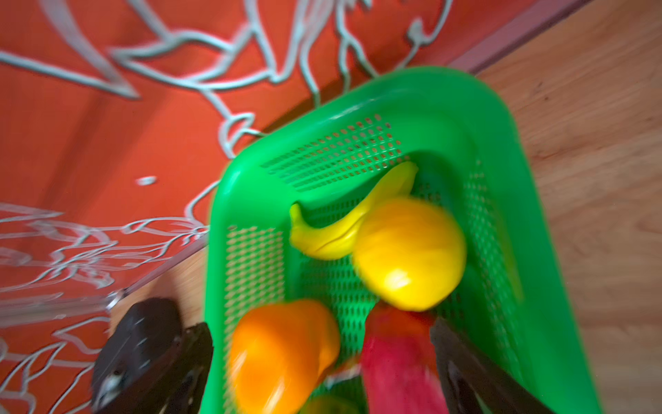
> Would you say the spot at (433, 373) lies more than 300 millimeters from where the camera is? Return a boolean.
False
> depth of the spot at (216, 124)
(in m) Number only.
0.241
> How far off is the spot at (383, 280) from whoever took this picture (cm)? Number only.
15.5
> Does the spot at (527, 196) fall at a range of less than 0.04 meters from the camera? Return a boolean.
False
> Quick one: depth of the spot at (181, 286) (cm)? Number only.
45.4
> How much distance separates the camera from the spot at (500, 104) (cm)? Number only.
11.8
